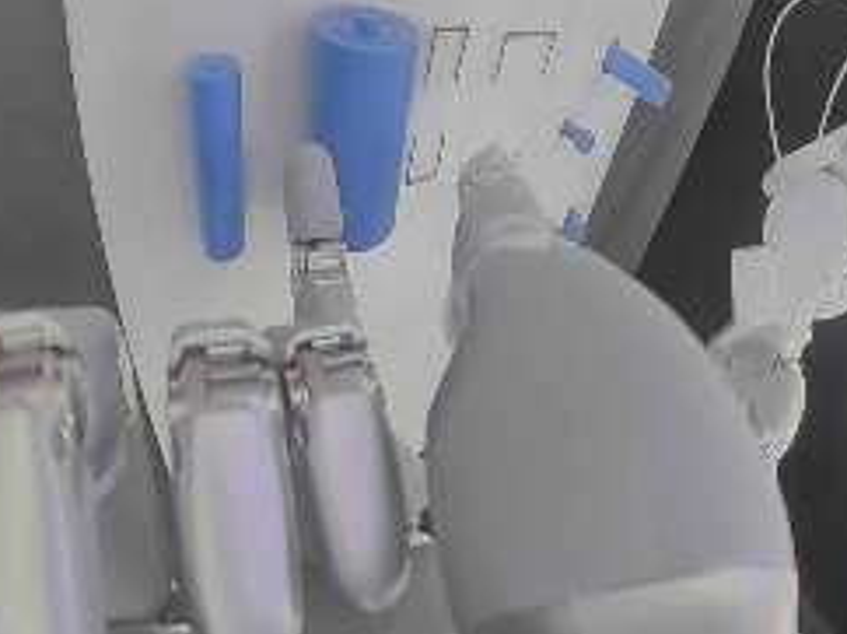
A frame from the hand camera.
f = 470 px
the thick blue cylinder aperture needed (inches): 1
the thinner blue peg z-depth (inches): 5
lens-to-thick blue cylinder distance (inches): 5
